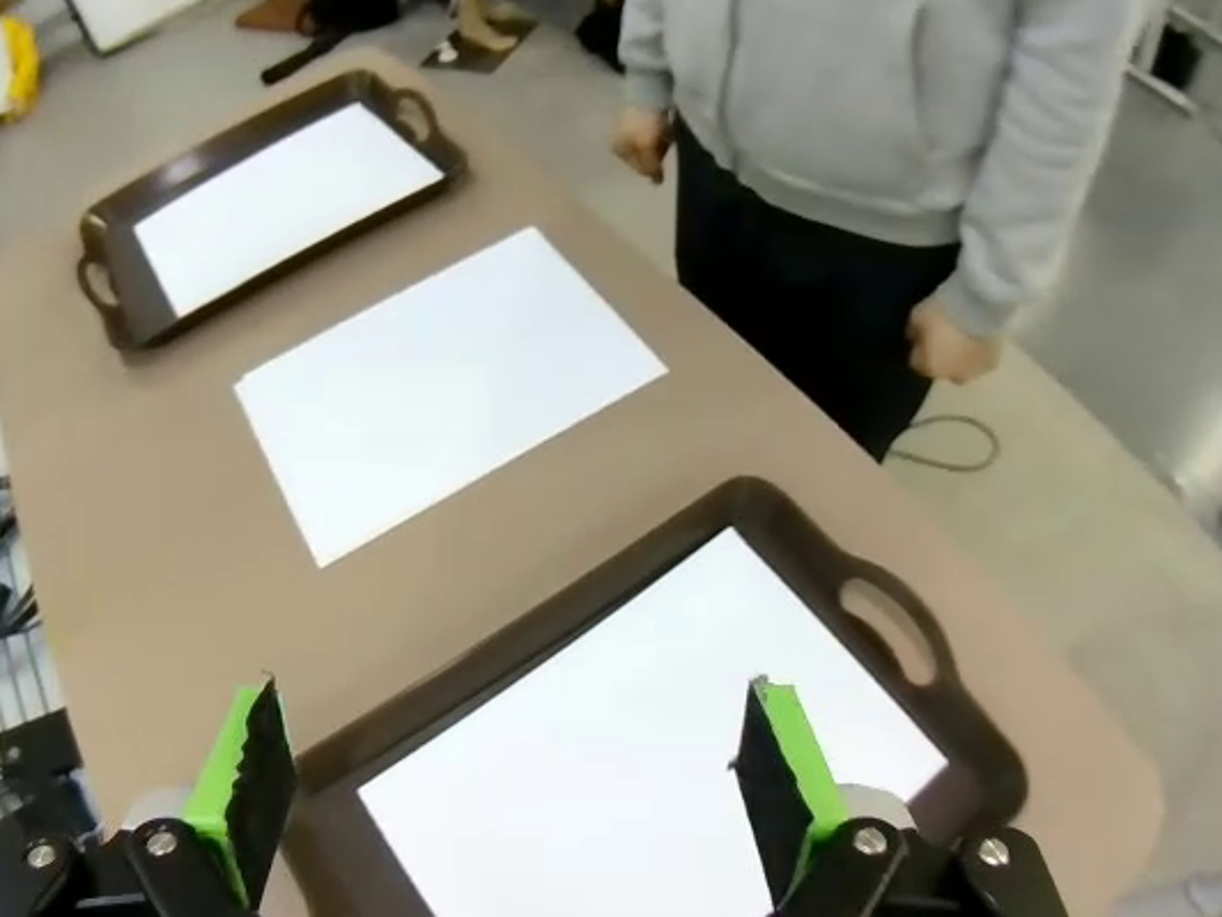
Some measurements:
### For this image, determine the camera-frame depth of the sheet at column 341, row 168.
84.0 centimeters

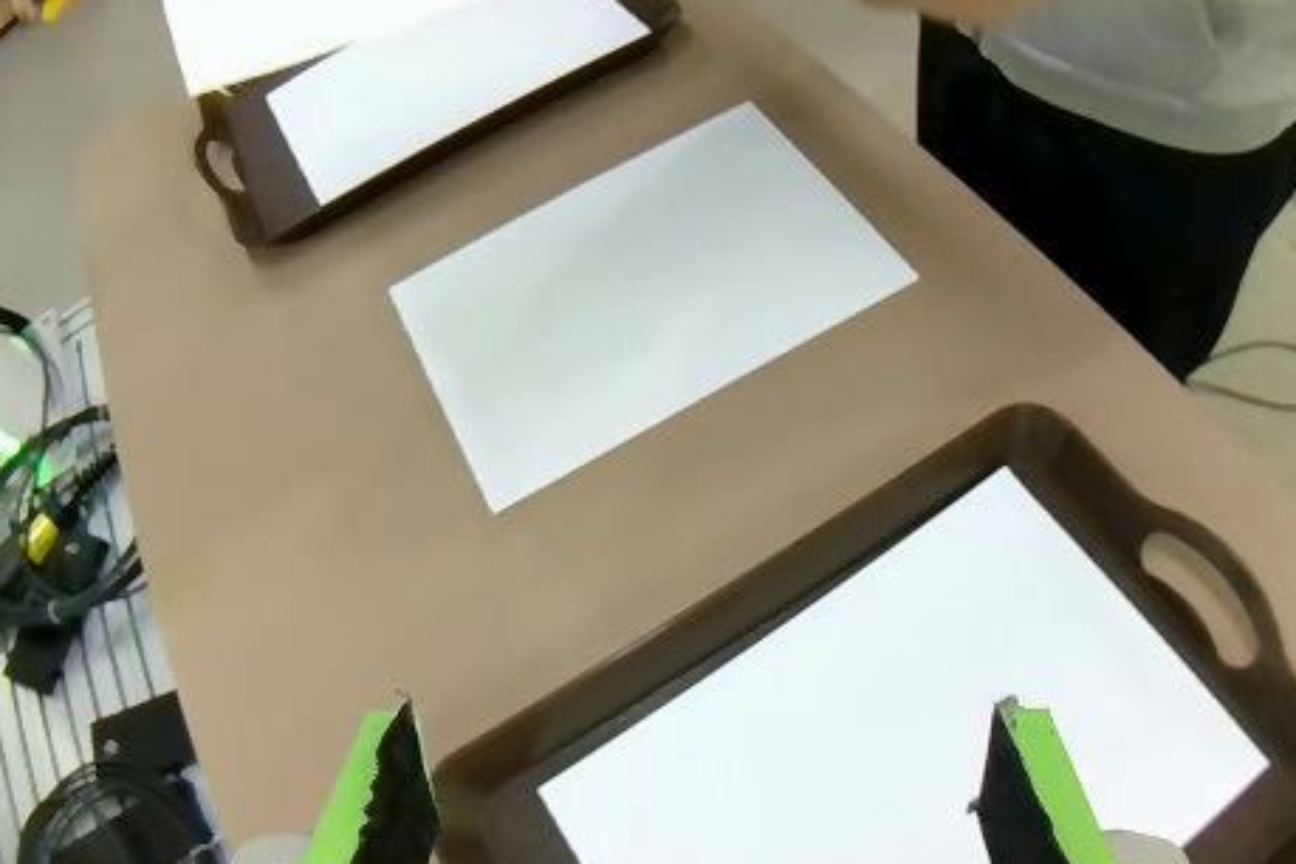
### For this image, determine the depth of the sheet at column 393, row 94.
80.3 centimeters

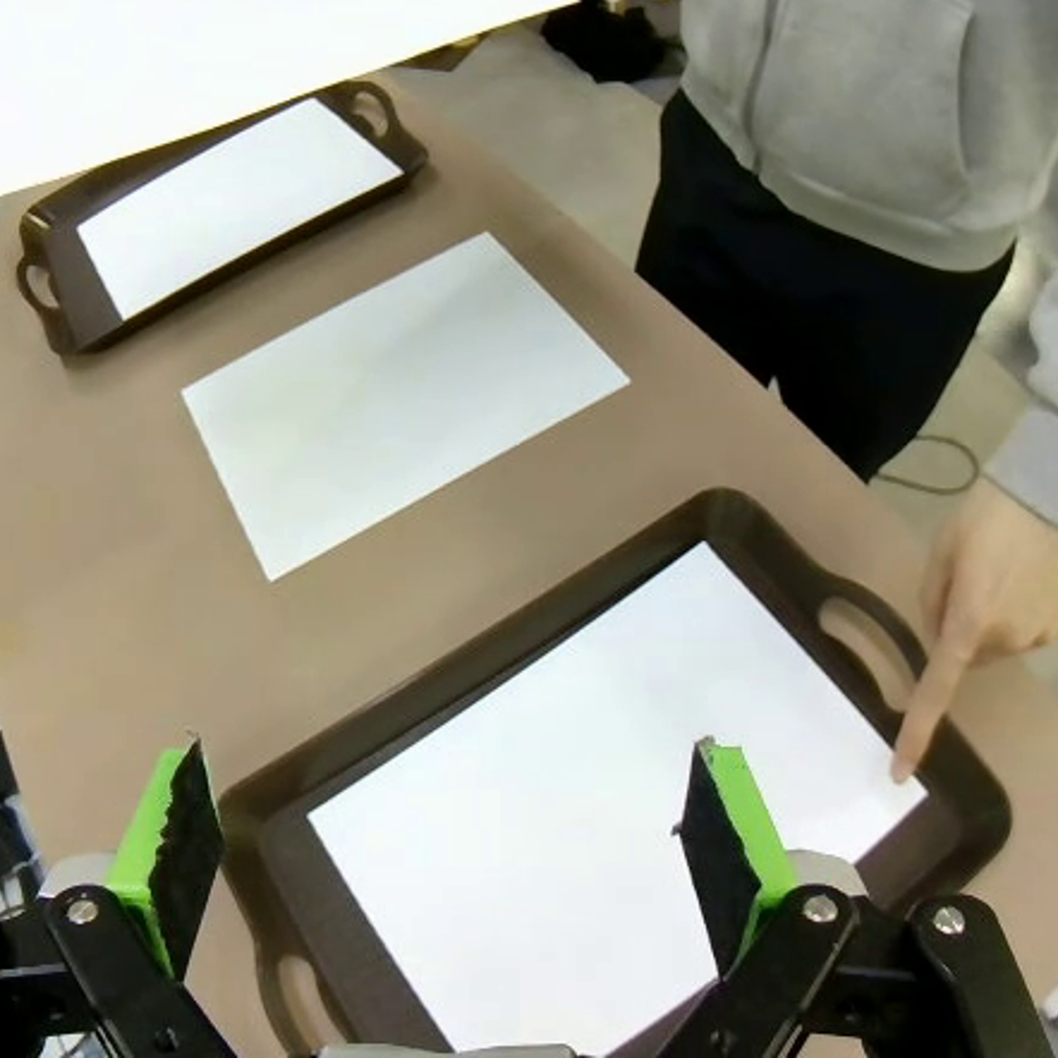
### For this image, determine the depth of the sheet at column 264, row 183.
81.6 centimeters

